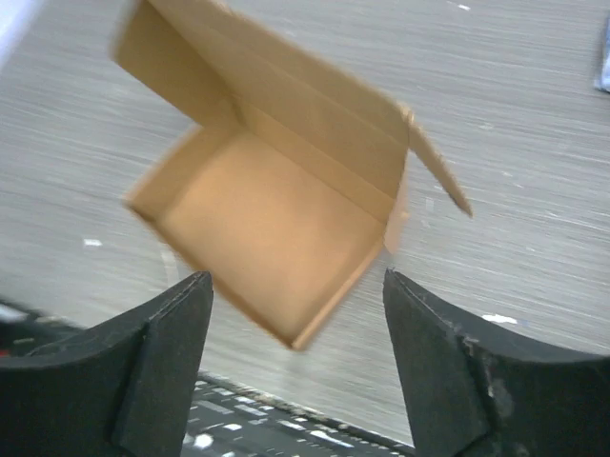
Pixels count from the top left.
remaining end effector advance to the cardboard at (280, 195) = 26.5 centimetres
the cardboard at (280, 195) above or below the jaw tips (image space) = above
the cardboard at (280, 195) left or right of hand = left
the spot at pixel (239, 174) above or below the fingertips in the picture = above
